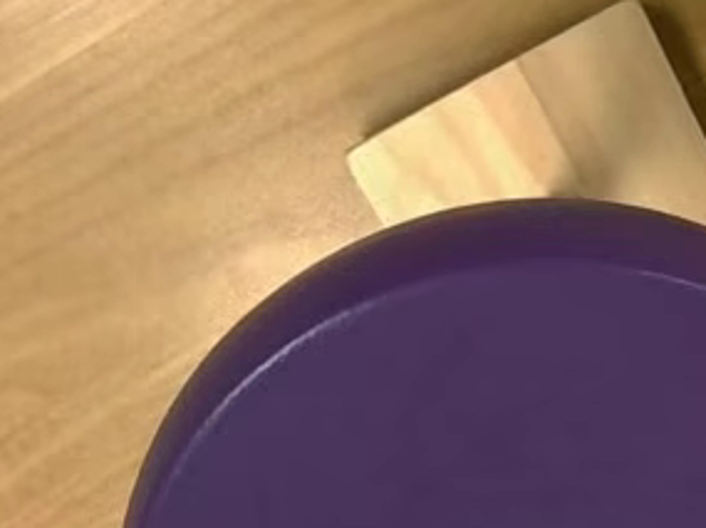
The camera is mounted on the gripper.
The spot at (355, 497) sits 78 mm from the camera.
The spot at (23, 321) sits 306 mm from the camera.
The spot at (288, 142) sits 276 mm from the camera.
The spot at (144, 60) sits 279 mm from the camera.
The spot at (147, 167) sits 286 mm from the camera.
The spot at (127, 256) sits 295 mm from the camera.
